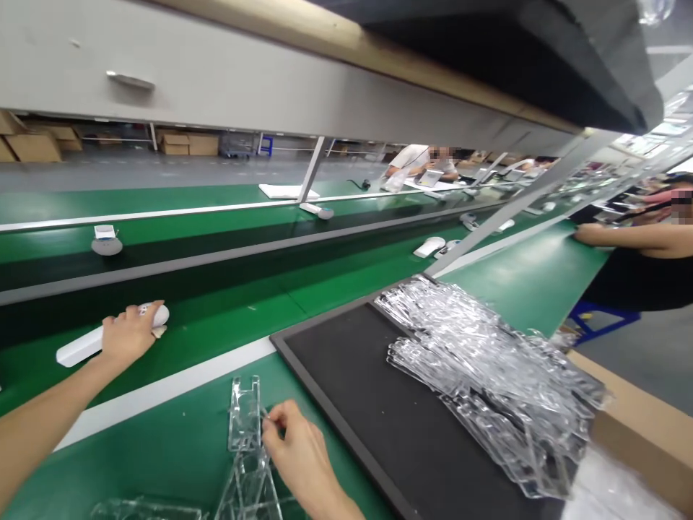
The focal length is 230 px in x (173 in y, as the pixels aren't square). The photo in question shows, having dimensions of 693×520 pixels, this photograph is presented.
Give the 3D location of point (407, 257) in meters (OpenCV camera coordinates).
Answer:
(0.210, -0.014, 0.965)

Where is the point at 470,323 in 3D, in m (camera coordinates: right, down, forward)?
(0.259, 0.189, 0.629)

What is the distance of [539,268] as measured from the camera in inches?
49.59

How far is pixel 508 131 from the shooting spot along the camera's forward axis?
313 millimetres

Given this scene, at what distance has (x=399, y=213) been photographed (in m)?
2.51

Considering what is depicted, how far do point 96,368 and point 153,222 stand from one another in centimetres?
60.1

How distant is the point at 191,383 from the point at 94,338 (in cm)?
18.7

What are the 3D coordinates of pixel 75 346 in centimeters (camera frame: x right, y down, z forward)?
(-42.0, 18.9, 24.3)

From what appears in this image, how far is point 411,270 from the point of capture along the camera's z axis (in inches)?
34.90

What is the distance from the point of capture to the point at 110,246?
0.42 meters

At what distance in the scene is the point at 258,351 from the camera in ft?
1.30

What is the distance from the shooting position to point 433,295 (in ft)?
2.23

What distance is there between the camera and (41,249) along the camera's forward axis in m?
0.39

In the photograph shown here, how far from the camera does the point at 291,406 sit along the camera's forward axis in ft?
0.99
